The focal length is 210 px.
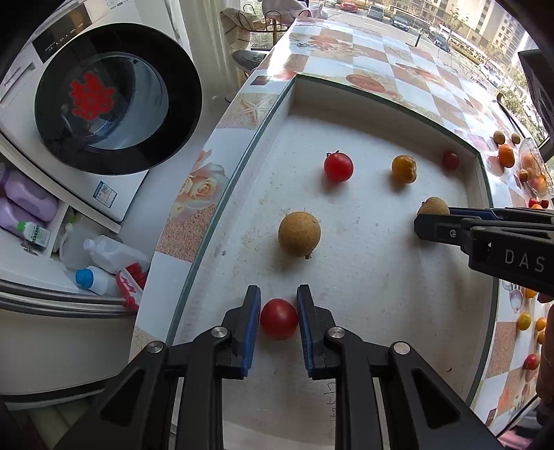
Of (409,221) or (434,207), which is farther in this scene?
(409,221)

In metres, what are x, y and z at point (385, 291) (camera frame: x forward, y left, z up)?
(0.128, -0.071, -0.037)

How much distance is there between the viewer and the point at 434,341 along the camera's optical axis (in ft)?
0.377

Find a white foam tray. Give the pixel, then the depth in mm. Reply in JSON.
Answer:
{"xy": [364, 114], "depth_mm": 171}

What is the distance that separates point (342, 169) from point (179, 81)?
43.5 cm

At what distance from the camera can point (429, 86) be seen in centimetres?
22.2

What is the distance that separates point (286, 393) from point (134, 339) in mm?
120

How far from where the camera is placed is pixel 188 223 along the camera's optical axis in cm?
15.2

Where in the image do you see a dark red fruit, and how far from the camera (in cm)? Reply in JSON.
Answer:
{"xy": [449, 160], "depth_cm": 15.5}

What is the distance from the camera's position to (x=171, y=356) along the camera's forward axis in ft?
0.213

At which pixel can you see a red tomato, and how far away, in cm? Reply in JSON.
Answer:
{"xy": [279, 318], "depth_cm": 10.6}

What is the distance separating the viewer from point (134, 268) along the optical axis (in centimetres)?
57.3

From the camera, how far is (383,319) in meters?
0.122

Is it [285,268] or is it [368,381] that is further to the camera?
[285,268]

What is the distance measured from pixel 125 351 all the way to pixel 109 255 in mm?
408

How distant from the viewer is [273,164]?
16.1 cm

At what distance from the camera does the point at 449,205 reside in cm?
15.1

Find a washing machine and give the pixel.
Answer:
[114,100]

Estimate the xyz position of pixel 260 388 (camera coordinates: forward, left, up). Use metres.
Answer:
(0.110, 0.012, -0.096)

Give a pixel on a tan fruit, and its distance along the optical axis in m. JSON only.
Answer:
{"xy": [298, 234], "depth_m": 0.117}

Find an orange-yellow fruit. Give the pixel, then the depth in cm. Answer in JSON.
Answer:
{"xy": [403, 169], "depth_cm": 14.1}

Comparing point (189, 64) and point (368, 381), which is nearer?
point (368, 381)

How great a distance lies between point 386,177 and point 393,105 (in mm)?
75
